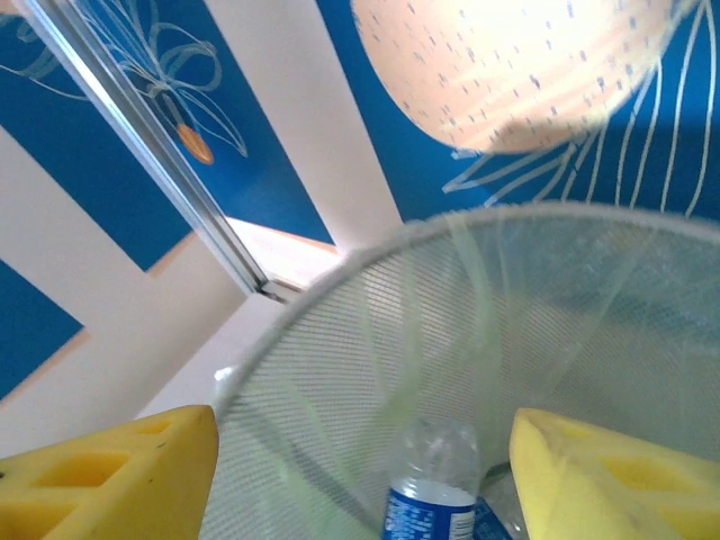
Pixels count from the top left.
How far does the camera sit from the bottle at (x=434, y=489)?

0.259 m.

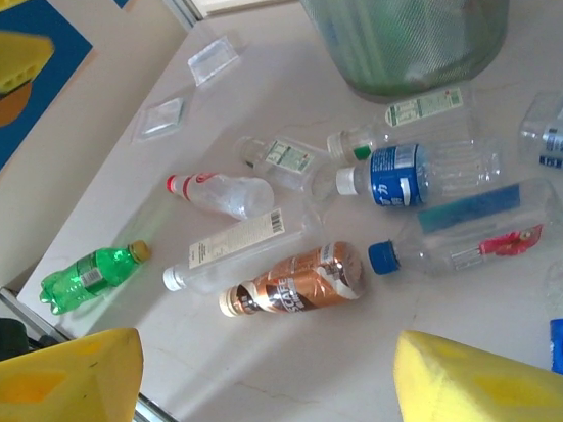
How far does the camera sit from the brown bottle at (x=295, y=280)?

0.393 m.

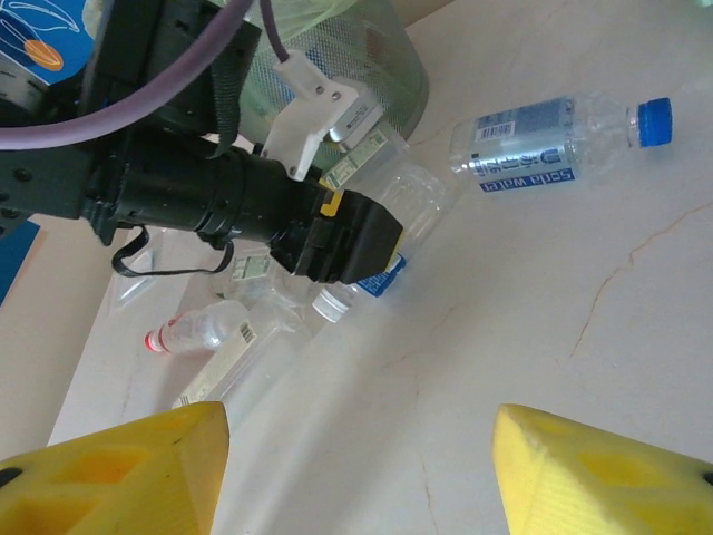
How far does the camera sit from the tiny red-capped bottle at (x=179, y=332)?

0.513 m.

